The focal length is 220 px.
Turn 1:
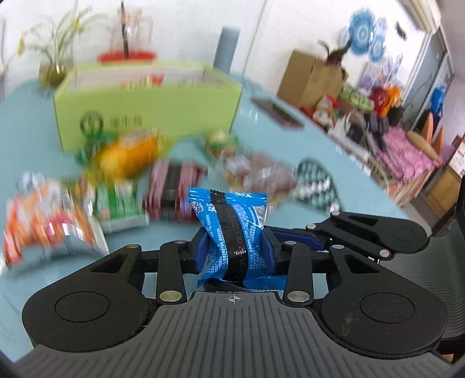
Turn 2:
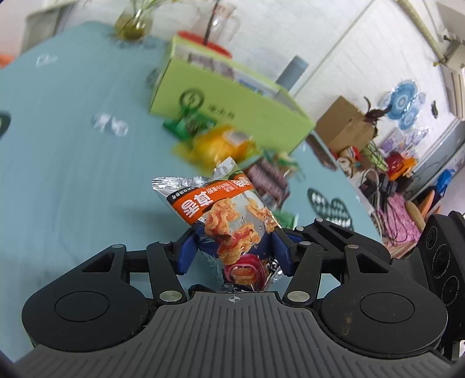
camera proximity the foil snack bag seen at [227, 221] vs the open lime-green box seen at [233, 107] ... foil snack bag
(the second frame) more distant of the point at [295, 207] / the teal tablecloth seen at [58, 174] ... point at [295, 207]
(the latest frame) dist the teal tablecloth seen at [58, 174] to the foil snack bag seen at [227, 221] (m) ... 0.164
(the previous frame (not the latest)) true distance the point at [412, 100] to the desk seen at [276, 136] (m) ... 2.463
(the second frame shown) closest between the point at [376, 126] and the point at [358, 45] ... point at [358, 45]
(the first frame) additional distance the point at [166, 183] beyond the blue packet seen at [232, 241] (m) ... 0.091
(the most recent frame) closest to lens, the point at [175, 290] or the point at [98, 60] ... point at [175, 290]
